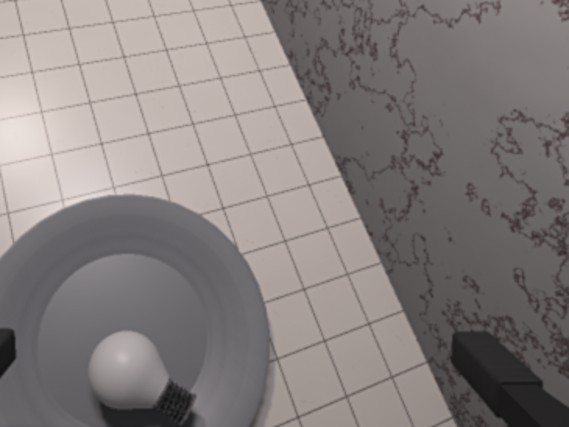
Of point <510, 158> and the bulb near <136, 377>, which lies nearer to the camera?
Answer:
The bulb near <136, 377>, I think.
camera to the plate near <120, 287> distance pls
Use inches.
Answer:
I'd estimate 17.6 inches.
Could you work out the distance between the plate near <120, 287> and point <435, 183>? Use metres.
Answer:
I get 0.531 metres.
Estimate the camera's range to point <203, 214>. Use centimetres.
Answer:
Estimated at 49.8 centimetres.
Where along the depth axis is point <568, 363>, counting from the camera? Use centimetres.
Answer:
Somewhere near 69.9 centimetres.
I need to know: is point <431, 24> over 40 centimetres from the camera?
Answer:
yep
